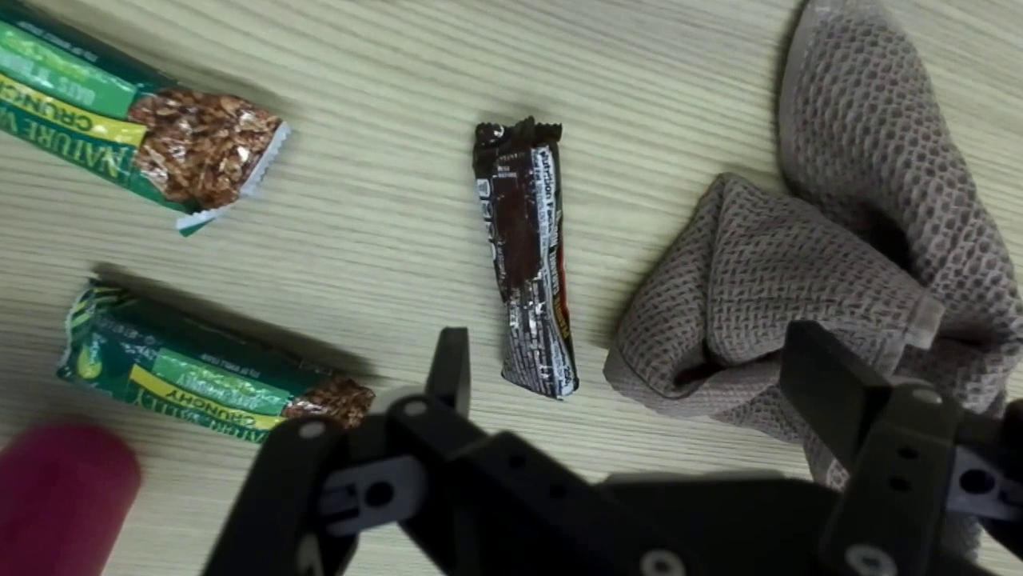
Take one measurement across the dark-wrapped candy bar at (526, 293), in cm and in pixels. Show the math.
True span ≈ 11.8 cm
Endpoints: (515, 123), (533, 392)
Apparent span = √((533 - 515)² + (392 - 123)²) = 270 px
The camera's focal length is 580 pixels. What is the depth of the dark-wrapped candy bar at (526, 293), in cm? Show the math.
Distance from the camera = focal length · true span / apparent span = 580 · 11.8 / 270 = 25.3 cm
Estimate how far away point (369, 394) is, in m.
0.267
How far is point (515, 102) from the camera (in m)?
0.235
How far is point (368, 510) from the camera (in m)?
0.102
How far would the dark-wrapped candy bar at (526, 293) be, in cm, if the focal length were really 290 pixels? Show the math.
Distance from the camera = focal length · true span / apparent span = 290 · 11.8 / 270 = 12.7 cm
